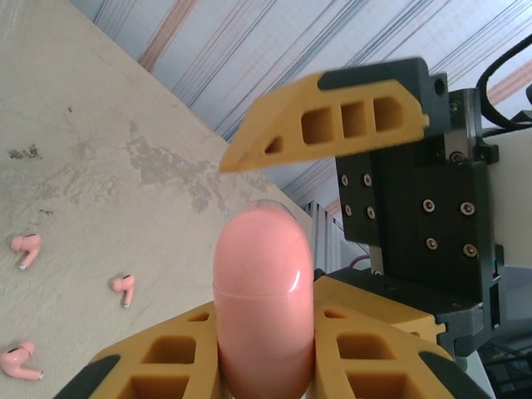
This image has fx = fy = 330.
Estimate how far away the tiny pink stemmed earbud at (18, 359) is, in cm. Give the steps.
True size: about 2.3 cm
Endpoints: (15, 348), (24, 378)
Apparent size = sqrt((24 - 15)^2 + (378 - 348)^2) = 31 px
Depth = focal length * true size / apparent size = 330 * 2.3 / 31 = 24.5 cm
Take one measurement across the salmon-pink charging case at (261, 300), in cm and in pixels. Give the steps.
True size: about 2.0 cm
Endpoints: (215, 301), (313, 300)
Apparent size = sqrt((313 - 215)^2 + (301 - 300)^2) = 98 px
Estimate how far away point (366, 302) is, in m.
0.130
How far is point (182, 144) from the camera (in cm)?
54.6
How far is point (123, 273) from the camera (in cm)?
34.5
